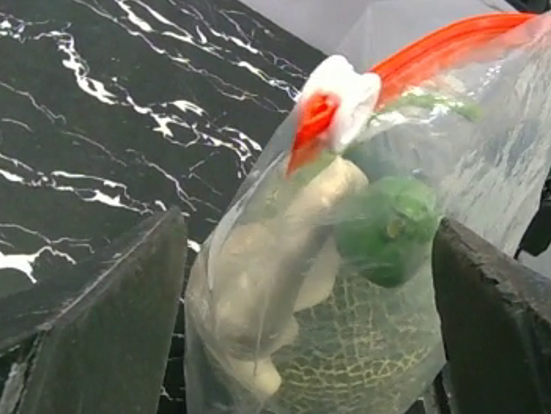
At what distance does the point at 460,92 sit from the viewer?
15.9 centimetres

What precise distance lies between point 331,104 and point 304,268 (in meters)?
0.047

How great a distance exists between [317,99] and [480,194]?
0.183 feet

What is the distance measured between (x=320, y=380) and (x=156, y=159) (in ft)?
0.786

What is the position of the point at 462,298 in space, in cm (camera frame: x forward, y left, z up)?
(11.9, -3.6, -1.7)

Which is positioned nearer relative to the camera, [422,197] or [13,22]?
[422,197]

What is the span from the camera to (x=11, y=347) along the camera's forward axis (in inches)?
2.95

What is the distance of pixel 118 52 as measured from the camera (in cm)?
44.8

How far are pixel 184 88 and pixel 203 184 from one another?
9.5cm

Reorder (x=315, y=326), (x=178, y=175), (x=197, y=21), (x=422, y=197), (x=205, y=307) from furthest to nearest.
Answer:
(x=197, y=21) > (x=178, y=175) > (x=205, y=307) > (x=315, y=326) > (x=422, y=197)

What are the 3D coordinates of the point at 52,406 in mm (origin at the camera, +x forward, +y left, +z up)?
(82, 28, -25)

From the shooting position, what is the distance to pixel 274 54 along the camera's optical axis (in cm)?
60.5

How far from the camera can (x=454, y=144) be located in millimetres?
159

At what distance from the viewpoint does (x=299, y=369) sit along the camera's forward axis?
19.7cm

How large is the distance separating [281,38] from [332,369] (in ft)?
1.623

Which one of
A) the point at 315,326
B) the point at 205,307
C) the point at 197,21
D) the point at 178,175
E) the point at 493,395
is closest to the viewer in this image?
the point at 493,395

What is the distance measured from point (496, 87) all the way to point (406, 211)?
44 mm

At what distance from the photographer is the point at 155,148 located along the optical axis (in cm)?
40.8

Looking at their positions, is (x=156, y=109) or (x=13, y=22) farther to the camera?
(x=156, y=109)

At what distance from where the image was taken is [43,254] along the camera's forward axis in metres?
0.311

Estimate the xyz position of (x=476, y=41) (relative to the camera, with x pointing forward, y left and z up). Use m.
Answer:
(0.167, -0.057, 0.046)

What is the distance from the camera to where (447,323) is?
0.428 ft

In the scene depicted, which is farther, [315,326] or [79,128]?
[79,128]
